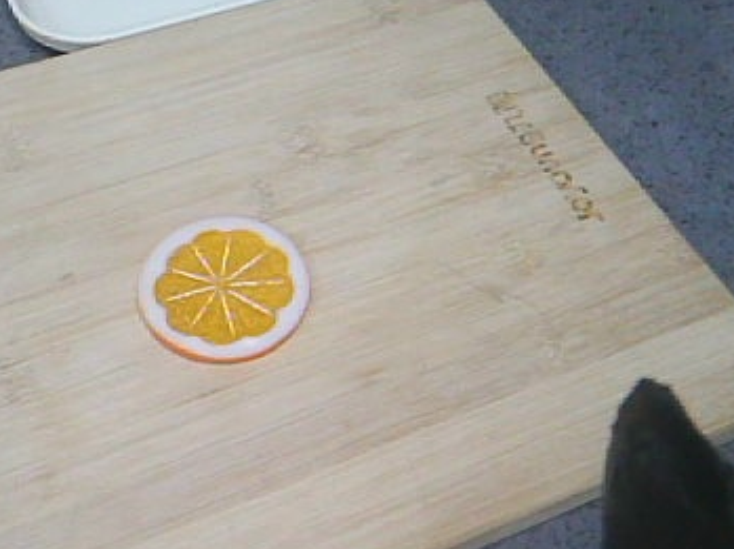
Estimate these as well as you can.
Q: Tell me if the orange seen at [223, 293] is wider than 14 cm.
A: no
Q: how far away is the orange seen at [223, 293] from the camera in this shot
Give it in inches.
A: 13.3 in
